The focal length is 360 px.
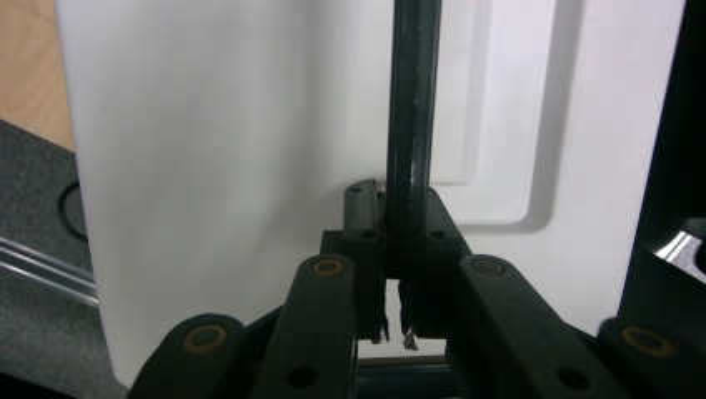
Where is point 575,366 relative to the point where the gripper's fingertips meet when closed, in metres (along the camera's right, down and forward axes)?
(0.022, 0.016, -0.063)

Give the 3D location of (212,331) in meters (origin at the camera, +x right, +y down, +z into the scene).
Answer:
(-0.023, 0.022, 0.060)

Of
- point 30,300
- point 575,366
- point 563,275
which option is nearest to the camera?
point 575,366

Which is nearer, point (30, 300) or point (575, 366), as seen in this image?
point (575, 366)

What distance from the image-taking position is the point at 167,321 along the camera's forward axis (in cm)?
16.7

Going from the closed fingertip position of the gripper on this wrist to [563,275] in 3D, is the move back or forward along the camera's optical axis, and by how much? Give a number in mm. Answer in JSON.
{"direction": "forward", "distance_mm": 53}

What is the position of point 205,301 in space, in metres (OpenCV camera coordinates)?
(-0.067, 0.047, 0.165)

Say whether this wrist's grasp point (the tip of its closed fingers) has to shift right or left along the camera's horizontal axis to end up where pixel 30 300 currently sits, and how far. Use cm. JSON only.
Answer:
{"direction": "left", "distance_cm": 83.5}

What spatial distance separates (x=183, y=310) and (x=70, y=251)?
96.3 centimetres

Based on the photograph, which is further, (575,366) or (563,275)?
(563,275)

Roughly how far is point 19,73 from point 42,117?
0.100 ft

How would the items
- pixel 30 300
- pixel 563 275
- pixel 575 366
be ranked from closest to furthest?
pixel 575 366 → pixel 563 275 → pixel 30 300

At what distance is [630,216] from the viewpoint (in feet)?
0.525

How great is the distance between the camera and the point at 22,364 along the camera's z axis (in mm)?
964

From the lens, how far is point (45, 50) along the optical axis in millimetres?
246

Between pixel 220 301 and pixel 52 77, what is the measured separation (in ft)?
0.714

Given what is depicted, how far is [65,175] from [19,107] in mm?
725

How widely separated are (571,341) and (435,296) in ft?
0.098

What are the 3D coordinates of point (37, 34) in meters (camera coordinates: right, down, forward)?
(-0.212, -0.112, 0.241)

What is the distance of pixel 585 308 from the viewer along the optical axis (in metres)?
0.170

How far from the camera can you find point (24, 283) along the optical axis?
35.66 inches

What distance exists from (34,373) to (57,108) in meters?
1.108

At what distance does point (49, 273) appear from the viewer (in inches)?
35.59

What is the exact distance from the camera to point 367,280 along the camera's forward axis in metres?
0.078

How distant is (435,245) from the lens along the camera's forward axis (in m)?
0.079
